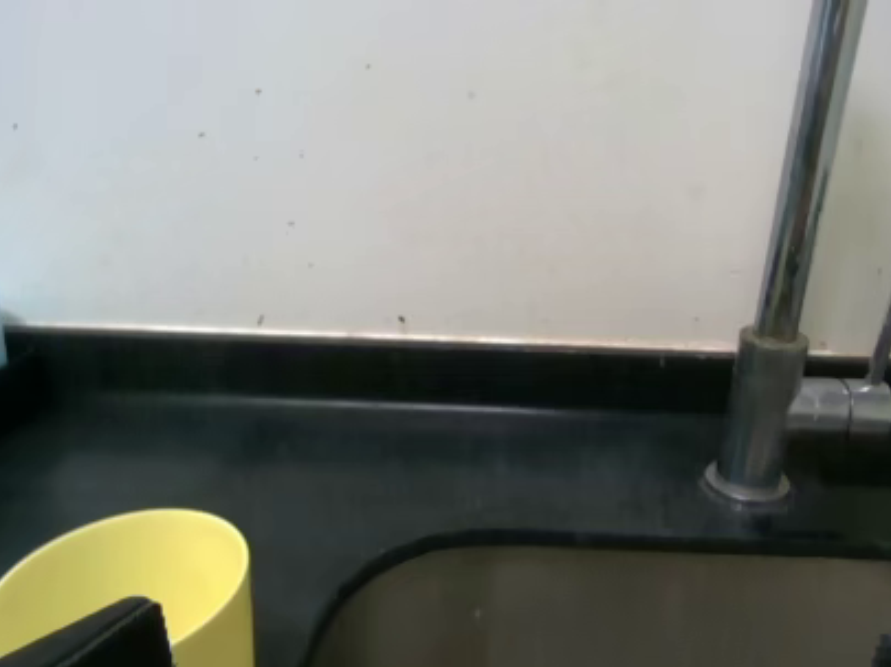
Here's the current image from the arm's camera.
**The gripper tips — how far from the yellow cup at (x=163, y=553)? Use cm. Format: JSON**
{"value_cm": 21.7}

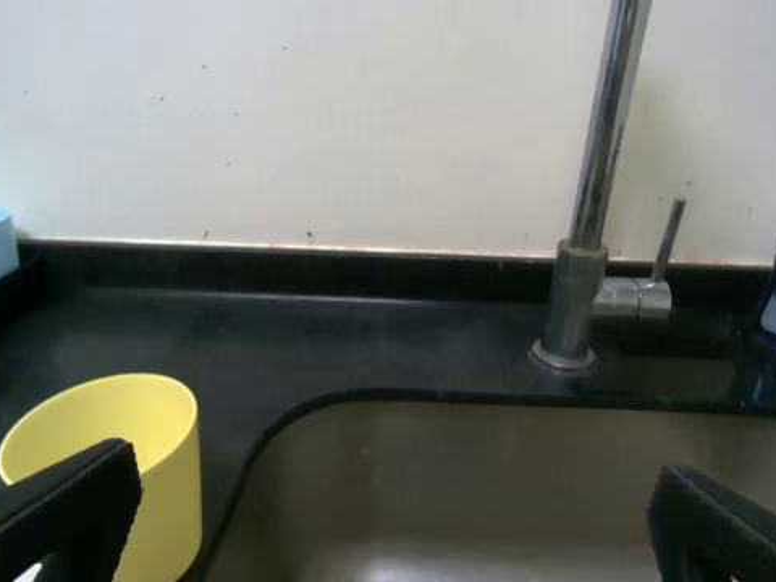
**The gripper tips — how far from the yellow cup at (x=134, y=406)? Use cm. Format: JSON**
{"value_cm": 21.6}

